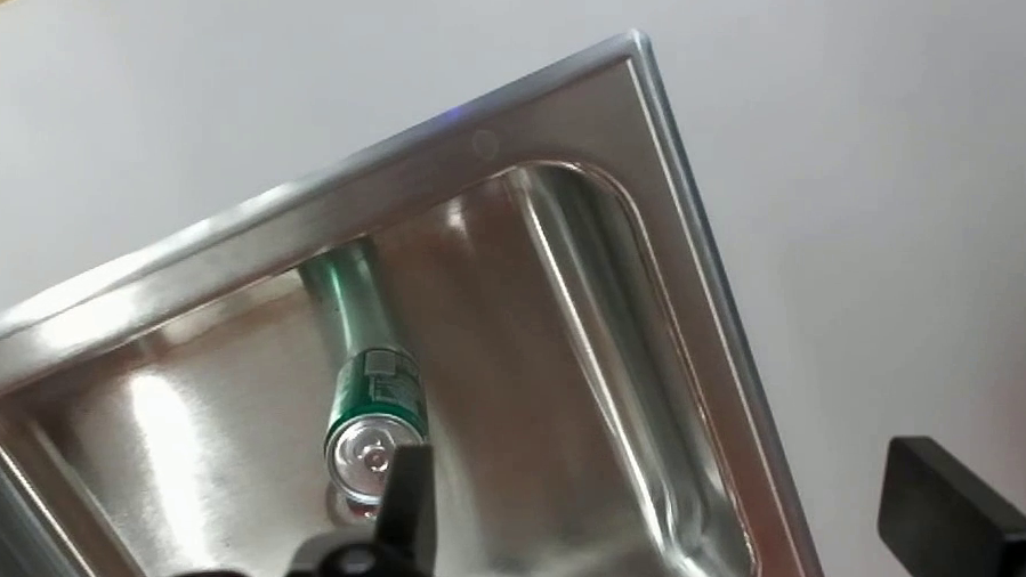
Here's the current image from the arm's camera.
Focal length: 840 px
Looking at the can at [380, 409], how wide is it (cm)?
about 5.2 cm
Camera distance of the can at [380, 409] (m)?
about 0.436 m
